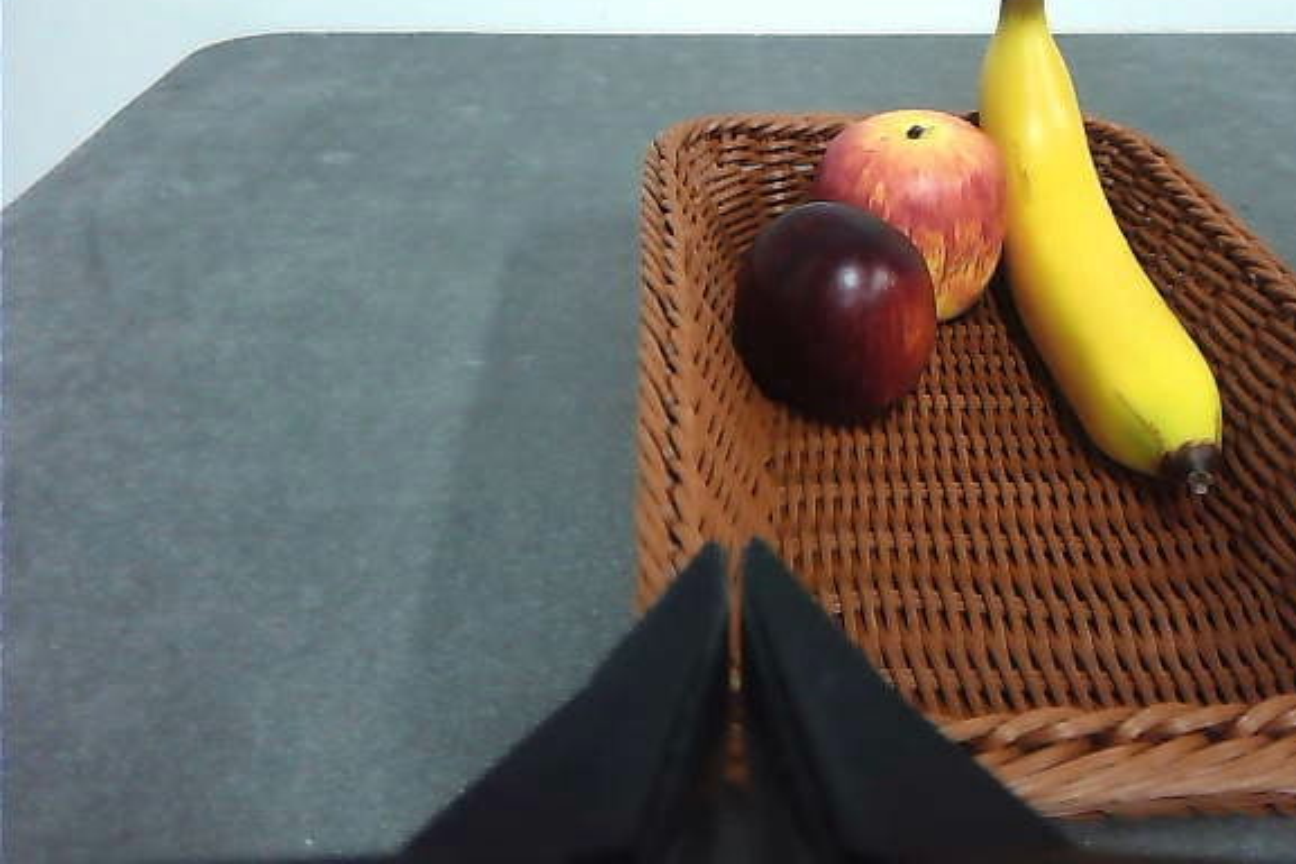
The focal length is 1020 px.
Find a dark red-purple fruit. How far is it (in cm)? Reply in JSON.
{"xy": [836, 310], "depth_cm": 29.4}
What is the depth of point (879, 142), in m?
0.347
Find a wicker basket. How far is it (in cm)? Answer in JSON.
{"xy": [699, 463], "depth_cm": 23.3}
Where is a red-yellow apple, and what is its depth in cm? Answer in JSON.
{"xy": [922, 196], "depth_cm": 33.5}
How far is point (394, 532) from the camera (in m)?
0.292
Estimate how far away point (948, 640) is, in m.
0.255
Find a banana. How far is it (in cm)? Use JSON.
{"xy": [1090, 268], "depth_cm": 32.9}
